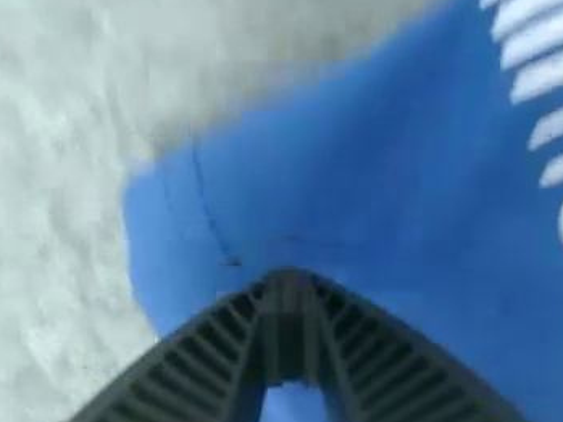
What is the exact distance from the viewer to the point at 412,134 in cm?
13.4

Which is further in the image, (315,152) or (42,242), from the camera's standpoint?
(42,242)

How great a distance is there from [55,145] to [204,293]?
0.168ft

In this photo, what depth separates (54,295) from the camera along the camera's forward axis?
0.557ft

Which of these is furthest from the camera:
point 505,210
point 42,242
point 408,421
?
point 42,242

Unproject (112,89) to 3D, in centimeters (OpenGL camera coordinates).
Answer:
(-3.6, 2.6, -16.0)

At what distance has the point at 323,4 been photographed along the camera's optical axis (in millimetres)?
143

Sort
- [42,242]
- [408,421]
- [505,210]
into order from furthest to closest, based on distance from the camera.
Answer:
[42,242] → [505,210] → [408,421]

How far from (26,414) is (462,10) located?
13.0cm

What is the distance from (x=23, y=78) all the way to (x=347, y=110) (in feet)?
0.249

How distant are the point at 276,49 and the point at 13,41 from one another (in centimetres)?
6.2

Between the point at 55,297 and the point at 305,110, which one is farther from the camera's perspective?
the point at 55,297

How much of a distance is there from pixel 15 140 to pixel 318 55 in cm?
7.3

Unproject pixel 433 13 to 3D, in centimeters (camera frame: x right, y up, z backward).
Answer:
(2.9, 3.8, -13.5)

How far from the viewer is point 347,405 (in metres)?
0.097

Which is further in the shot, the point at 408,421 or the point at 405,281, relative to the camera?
the point at 405,281

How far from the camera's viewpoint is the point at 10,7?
0.545 feet

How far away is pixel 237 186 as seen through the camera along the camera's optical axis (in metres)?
0.143

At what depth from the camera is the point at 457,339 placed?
13.2 centimetres

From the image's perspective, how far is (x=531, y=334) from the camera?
12.8cm

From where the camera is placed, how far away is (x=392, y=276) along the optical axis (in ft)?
0.442

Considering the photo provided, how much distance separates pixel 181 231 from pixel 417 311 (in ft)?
0.157

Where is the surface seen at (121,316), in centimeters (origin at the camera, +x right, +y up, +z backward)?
(-3.5, -2.3, -16.5)
